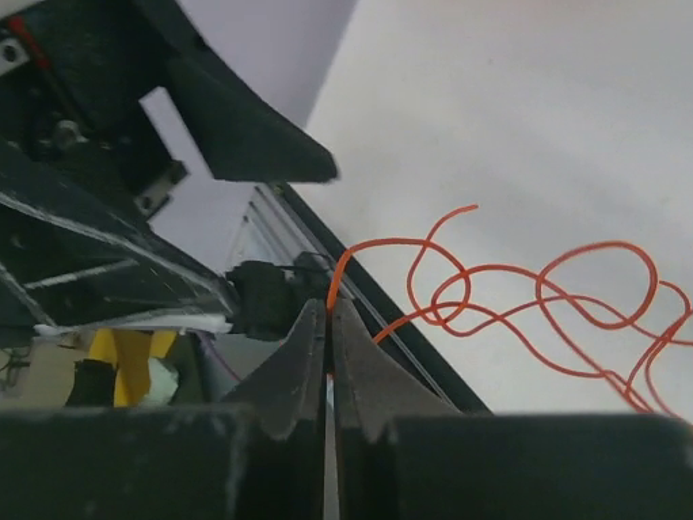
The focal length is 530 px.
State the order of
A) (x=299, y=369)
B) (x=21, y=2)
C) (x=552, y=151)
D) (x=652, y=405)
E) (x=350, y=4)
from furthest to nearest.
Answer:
1. (x=350, y=4)
2. (x=552, y=151)
3. (x=652, y=405)
4. (x=21, y=2)
5. (x=299, y=369)

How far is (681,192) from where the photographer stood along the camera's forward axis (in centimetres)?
37.6

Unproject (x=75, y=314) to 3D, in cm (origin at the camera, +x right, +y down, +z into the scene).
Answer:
(-10.2, 2.0, 19.6)

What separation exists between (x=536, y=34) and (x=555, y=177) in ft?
0.470

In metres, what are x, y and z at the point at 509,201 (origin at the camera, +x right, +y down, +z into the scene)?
(0.151, -0.054, 0.493)

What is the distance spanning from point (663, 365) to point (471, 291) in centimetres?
18.0

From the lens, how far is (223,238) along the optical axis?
934 mm

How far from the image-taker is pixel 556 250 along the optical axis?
448mm

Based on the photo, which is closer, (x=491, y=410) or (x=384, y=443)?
(x=384, y=443)

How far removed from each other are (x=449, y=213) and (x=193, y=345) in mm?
632

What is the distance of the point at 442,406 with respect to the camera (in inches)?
3.11

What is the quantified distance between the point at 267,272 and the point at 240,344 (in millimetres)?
305

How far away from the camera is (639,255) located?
15.48 inches

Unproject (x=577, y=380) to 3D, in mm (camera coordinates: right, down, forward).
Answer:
(181, 95, 421)

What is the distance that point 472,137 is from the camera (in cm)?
53.7

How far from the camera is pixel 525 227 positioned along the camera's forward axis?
47.4 cm

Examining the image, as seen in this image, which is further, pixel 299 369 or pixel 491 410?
pixel 491 410

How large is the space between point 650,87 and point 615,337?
19.2 centimetres

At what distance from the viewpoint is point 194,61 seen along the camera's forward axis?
21.7 cm

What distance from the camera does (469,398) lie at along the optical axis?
1.649 ft

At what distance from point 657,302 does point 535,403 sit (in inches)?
5.10

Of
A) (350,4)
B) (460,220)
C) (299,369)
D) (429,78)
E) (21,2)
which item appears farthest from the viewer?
(350,4)

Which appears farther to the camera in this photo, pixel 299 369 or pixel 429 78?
pixel 429 78
